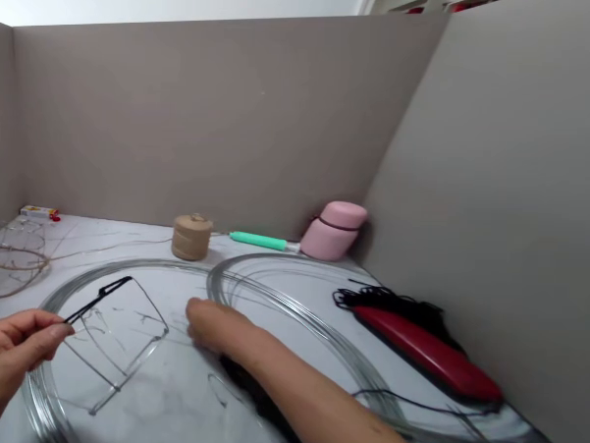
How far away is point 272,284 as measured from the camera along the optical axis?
706mm

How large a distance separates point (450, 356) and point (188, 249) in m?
0.378

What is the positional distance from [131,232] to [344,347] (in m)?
0.448

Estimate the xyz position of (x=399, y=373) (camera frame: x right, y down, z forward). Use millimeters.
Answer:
(108, 257, 615)

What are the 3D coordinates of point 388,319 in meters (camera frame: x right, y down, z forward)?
(0.113, 0.188, 0.672)

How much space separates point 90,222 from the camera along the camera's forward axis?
2.387 feet

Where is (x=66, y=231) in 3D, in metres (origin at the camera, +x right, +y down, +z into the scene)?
(-0.480, 0.062, 0.651)

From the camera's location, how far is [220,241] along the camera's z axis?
83.1 cm

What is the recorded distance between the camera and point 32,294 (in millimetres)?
434

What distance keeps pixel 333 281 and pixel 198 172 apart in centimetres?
52.6

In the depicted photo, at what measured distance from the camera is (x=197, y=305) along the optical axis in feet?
1.553

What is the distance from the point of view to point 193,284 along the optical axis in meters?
0.615

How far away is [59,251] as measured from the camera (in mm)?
570

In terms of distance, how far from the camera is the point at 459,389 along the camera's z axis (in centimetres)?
60.5

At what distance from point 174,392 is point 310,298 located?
0.339m

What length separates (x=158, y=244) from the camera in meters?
0.715
